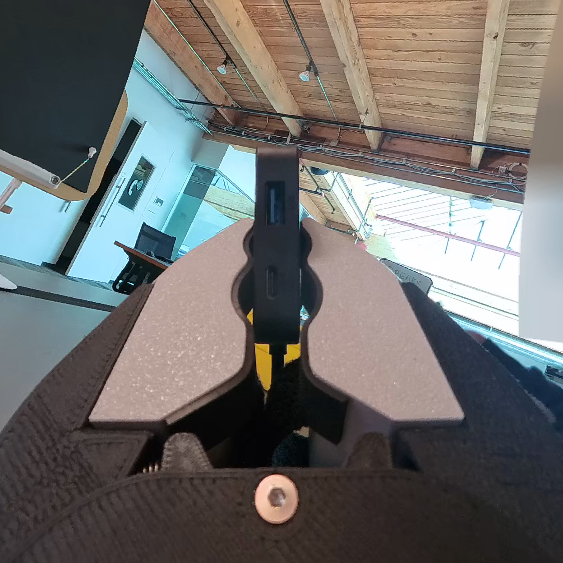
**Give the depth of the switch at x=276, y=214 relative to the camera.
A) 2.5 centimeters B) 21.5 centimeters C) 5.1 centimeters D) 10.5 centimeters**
D

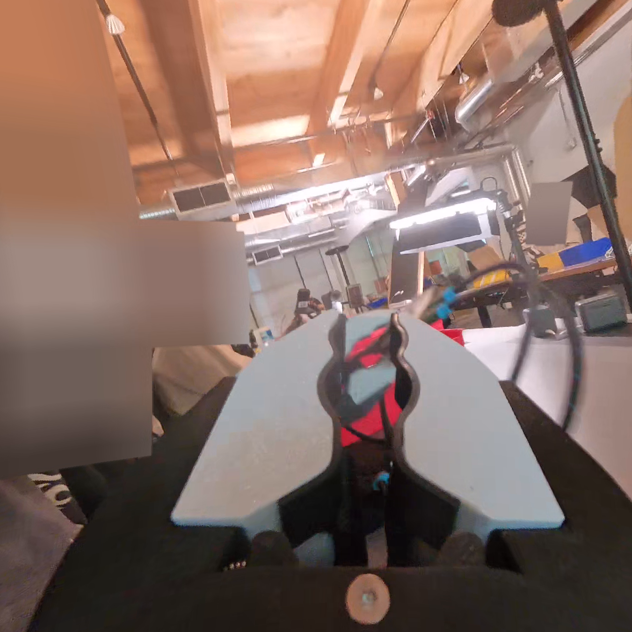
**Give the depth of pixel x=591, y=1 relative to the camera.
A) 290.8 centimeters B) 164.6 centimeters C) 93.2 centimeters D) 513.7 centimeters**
A

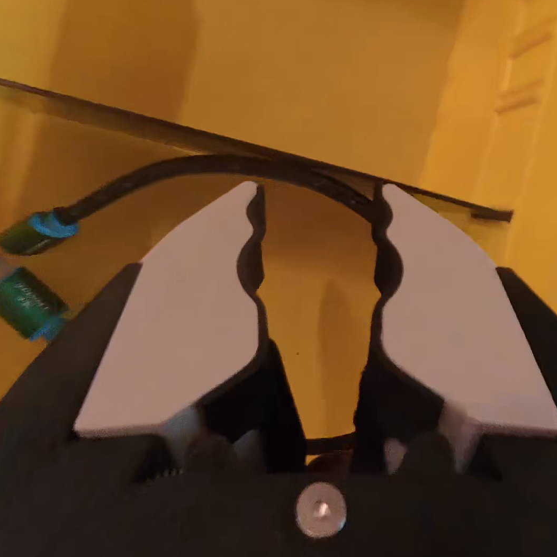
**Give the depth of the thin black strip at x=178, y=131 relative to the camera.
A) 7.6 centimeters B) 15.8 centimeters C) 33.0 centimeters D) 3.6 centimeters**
B

